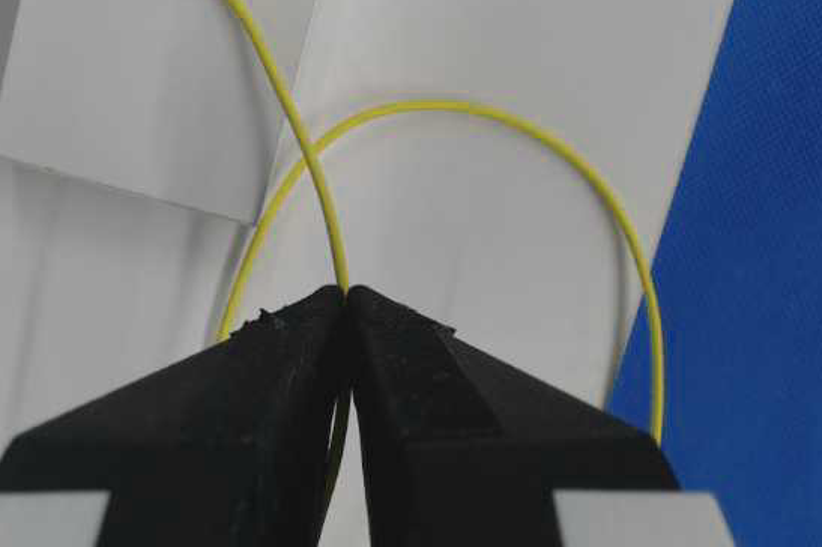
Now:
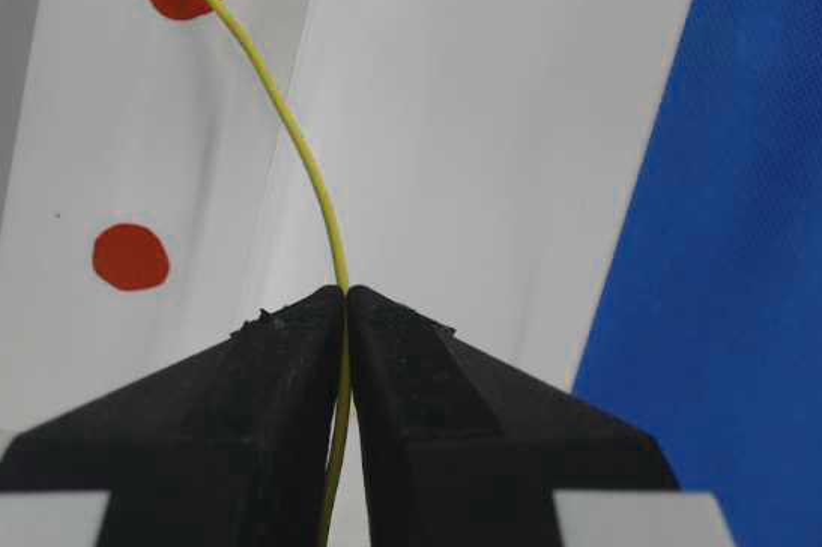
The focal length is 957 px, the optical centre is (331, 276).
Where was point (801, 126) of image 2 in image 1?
out of view
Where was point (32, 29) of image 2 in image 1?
out of view
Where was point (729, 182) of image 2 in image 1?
out of view
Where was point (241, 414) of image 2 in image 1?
on the gripper
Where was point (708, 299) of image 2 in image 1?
out of view
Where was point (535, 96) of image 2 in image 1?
out of view
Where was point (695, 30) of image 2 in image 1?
out of view
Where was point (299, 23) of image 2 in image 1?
out of view
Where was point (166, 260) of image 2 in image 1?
out of view
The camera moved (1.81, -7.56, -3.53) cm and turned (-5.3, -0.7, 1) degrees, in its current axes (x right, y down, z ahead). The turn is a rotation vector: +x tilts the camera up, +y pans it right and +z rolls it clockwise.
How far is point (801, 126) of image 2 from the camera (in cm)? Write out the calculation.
Same point in image 1: out of view, so can't triangulate
Depth by eye ≈ 24.2 cm
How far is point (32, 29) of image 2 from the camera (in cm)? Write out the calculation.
Same point in image 1: out of view, so can't triangulate
Depth by eye ≈ 20.1 cm
